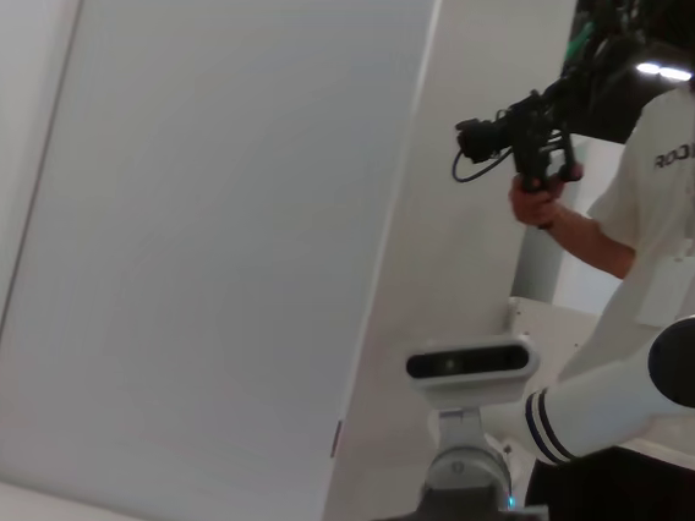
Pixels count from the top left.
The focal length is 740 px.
depth from camera for the point at (25, 53)
(A) 33.7 cm
(B) 72.4 cm
Answer:
B
which of the point at (496, 26) and the point at (102, 220) does the camera see from farther away
(A) the point at (102, 220)
(B) the point at (496, 26)
Answer:
B
Given 300 cm, is the point at (471, 264) nearer the camera than that?
(A) No
(B) Yes
Answer:
B
How far off is the point at (104, 464) from whoever took this picture?
(A) 311.0 cm
(B) 158.5 cm
(C) 80.8 cm
(D) 610.1 cm
Answer:
C
Estimate depth: the point at (379, 99).
(A) 82.0 cm
(B) 39.7 cm
Answer:
A
what's the real distance the point at (189, 86) to the point at (104, 464)
(A) 155.5 cm
(B) 80.8 cm
(C) 21.8 cm
(D) 41.9 cm
Answer:
D
In this photo, does the point at (189, 86) lie less than 200 cm from the point the shot was taken from?
(A) No
(B) Yes
Answer:
B
